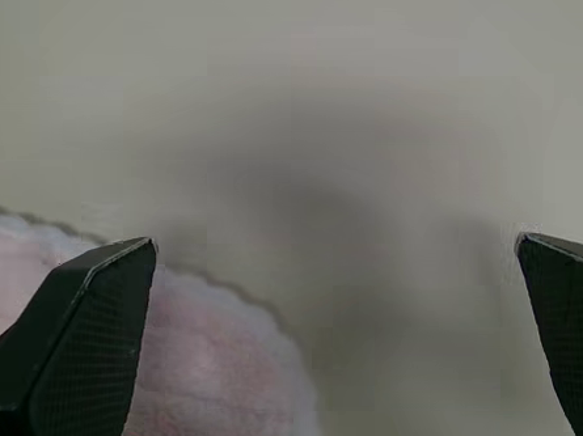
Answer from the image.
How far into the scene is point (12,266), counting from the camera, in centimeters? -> 12 centimeters
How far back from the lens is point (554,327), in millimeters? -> 87 millimeters
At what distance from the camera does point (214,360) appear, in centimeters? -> 11 centimeters
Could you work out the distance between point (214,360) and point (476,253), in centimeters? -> 6 centimeters
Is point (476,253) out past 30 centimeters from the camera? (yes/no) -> no
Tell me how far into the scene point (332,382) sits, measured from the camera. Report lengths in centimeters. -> 11 centimeters
